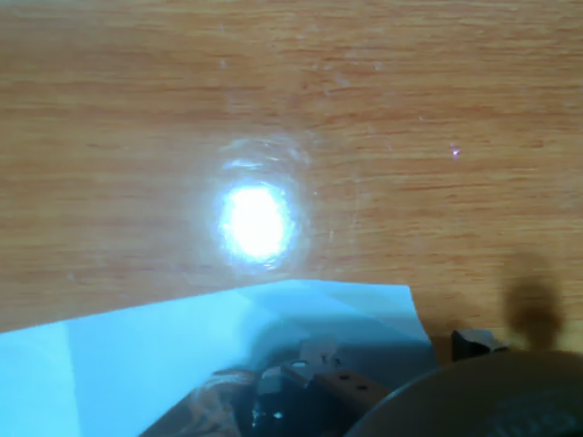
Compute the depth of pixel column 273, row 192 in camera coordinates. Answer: About 0.249 meters
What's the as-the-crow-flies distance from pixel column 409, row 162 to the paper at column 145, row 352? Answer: About 0.146 meters
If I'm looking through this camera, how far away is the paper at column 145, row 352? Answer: About 0.238 meters
